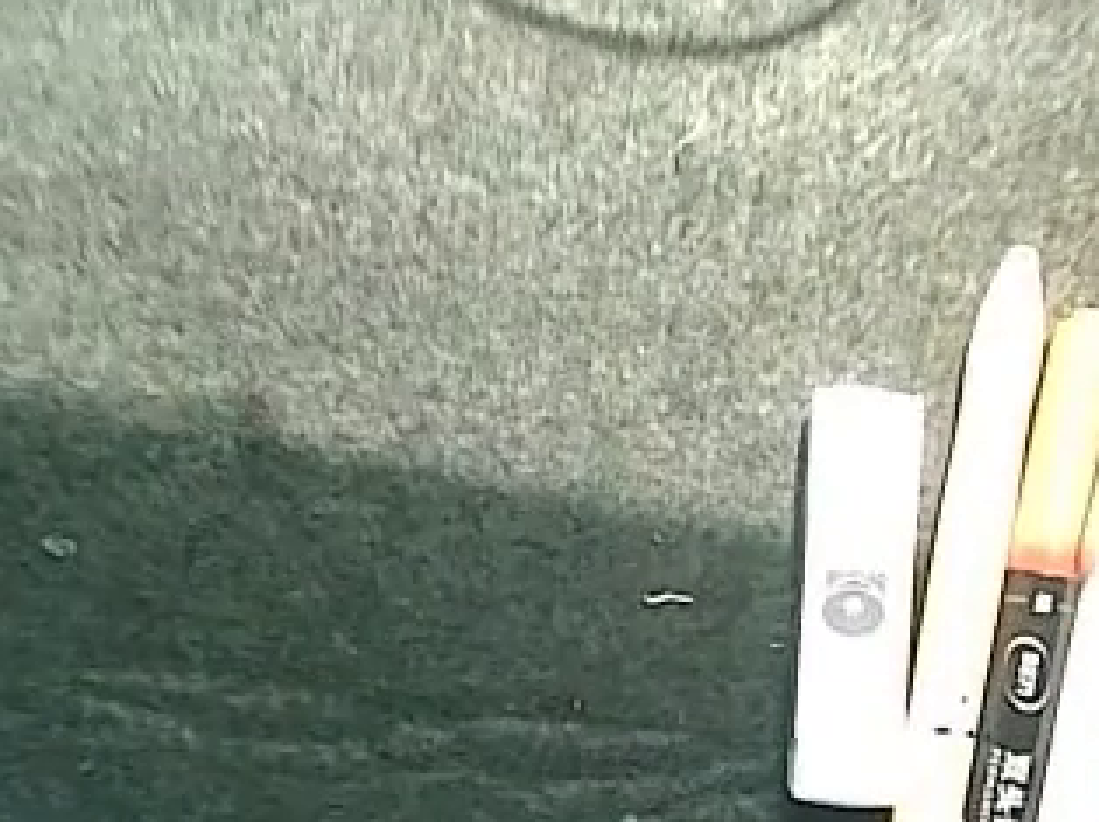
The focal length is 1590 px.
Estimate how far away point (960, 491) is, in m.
0.245
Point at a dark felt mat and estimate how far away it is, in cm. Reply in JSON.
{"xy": [155, 666], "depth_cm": 24.5}
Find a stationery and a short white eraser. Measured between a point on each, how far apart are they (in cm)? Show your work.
Stationery: pixel (1034, 729), depth ≈ 24.1 cm
Short white eraser: pixel (852, 645), depth ≈ 24.1 cm
Difference in the image plane ≈ 3.0 cm
Depth difference = 24.1 - 24.1 = 0.0 cm
Distance = √(difference in the image plane² + depth difference²) = √(3.0² + 0.0²) = 3.0 cm
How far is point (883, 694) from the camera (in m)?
0.241
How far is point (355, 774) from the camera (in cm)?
24.5
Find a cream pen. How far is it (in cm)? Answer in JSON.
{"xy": [960, 666], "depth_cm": 24.2}
